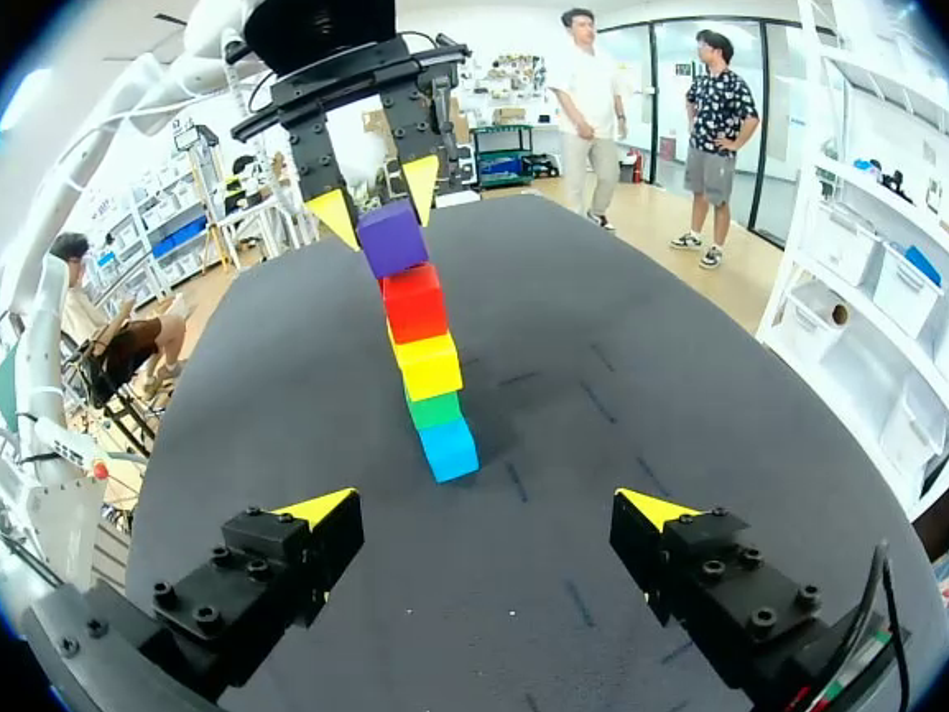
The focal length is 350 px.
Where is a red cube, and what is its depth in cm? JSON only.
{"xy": [413, 298], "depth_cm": 17.0}
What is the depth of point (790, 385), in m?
0.242
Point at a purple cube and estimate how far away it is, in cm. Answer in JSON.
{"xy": [387, 232], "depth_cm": 15.5}
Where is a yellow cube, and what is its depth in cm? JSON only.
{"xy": [428, 360], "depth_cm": 17.8}
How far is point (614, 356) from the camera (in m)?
0.293
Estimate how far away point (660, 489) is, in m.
0.198
